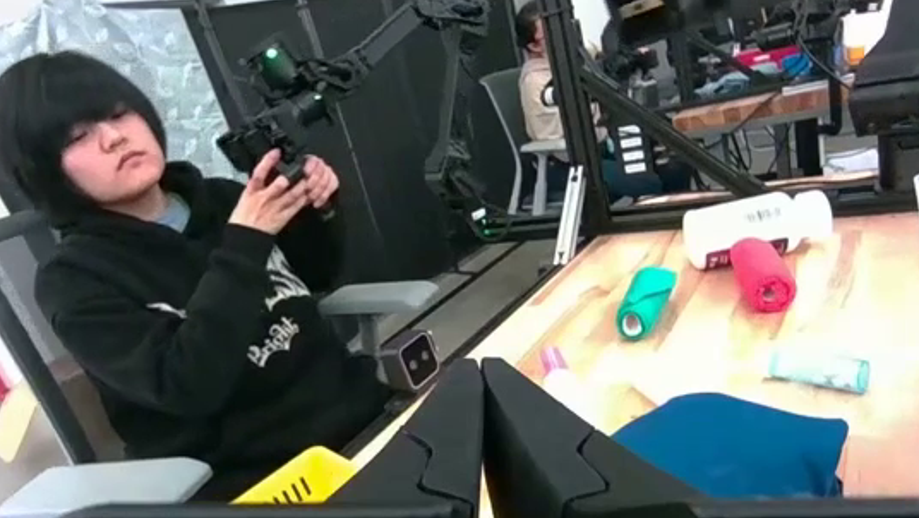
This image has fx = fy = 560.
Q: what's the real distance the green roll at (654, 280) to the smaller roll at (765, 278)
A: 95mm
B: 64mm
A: A
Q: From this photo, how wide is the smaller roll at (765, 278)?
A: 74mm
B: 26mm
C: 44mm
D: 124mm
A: C
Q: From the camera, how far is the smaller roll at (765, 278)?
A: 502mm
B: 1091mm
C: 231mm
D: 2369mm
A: A
